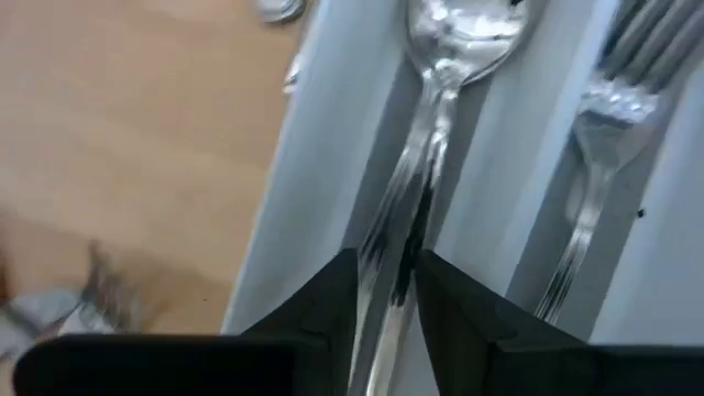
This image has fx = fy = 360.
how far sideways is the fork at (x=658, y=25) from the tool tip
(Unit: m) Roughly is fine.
right: 0.08

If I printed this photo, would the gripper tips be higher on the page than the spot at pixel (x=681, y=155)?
no

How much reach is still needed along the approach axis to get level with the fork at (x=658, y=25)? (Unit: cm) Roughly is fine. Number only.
2

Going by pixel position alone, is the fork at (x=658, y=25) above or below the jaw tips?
above

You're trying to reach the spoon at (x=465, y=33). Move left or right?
right

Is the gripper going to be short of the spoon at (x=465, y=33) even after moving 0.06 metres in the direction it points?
no

